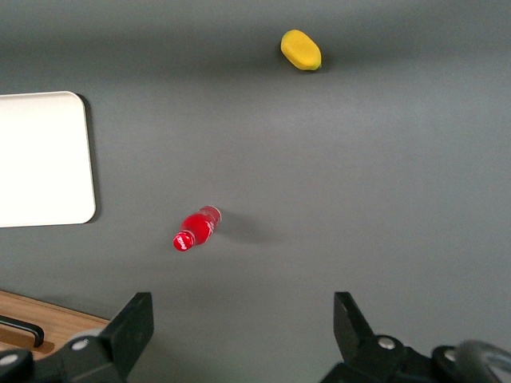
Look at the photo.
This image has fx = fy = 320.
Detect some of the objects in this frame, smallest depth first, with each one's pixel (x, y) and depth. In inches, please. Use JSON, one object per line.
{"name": "red bottle", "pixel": [196, 228], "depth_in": 19.4}
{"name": "yellow mango", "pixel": [299, 49], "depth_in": 21.3}

